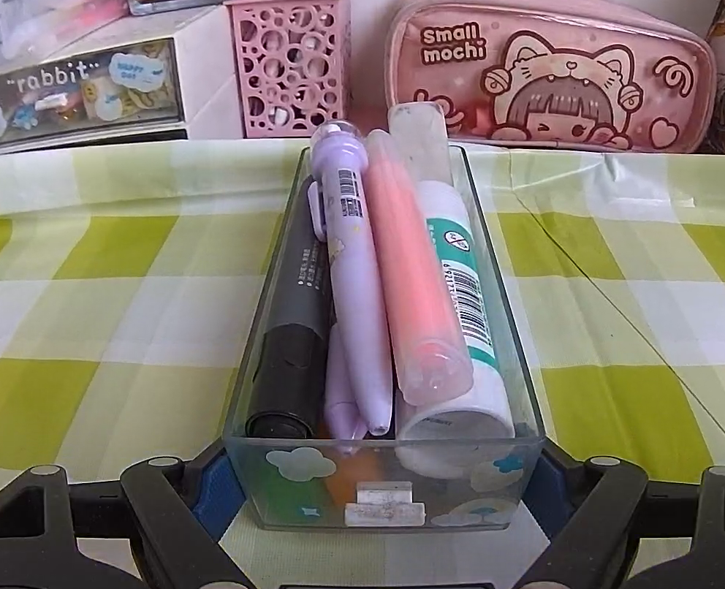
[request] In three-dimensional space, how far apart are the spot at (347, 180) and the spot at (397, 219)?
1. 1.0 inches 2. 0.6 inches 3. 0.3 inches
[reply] 1. 1.0 inches
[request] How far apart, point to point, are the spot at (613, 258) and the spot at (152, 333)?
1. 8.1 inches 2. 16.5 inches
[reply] 1. 8.1 inches
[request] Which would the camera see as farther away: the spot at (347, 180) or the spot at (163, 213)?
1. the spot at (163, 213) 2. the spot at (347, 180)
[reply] 1. the spot at (163, 213)
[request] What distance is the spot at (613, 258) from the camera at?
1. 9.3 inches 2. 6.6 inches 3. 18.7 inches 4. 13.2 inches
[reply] 1. 9.3 inches
